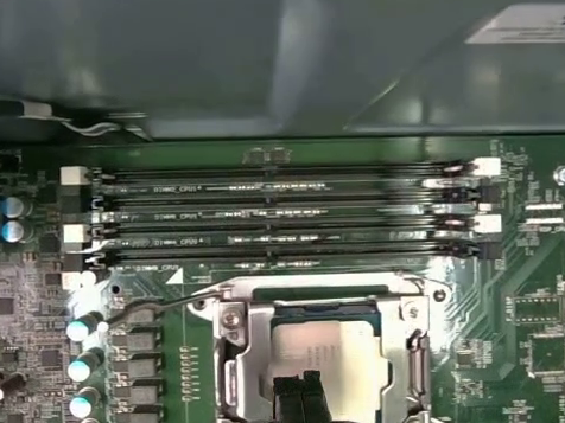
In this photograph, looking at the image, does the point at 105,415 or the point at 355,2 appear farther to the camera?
the point at 105,415

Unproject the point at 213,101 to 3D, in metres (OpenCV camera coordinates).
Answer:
(-0.020, -0.032, 0.135)

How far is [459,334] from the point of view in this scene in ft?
0.62

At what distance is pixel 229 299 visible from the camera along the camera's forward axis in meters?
0.18

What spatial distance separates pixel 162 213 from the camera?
7.03 inches

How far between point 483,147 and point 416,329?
0.252 ft

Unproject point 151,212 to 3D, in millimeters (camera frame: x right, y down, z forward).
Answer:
(-50, 0, 178)

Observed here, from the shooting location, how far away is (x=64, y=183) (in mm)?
161

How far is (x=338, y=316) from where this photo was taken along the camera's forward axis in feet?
0.59

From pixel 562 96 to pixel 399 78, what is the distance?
0.06 meters

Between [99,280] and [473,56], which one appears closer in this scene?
[473,56]

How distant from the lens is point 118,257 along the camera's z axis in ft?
0.58

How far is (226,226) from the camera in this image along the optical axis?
0.593 feet

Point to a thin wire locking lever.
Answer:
(148,305)

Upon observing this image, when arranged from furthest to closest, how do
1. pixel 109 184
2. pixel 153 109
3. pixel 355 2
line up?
pixel 109 184
pixel 153 109
pixel 355 2

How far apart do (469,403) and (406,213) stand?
0.08 m

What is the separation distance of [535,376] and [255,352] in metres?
0.12

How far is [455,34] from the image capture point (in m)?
0.08

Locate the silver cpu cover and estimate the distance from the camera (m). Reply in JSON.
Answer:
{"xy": [232, 365], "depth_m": 0.174}
